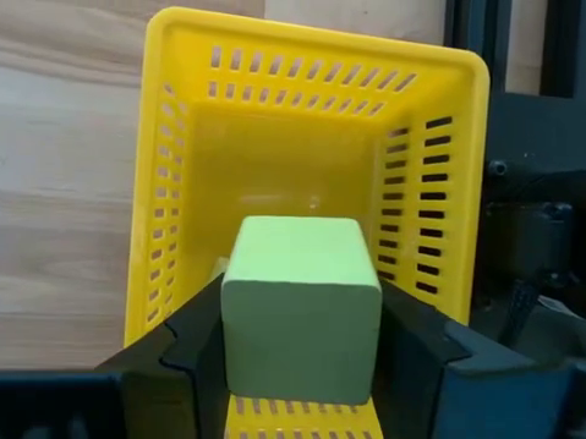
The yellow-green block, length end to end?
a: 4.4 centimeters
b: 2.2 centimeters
a
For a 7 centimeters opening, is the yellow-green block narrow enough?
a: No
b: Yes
b
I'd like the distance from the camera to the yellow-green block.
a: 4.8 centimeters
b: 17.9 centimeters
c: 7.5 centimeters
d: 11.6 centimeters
c
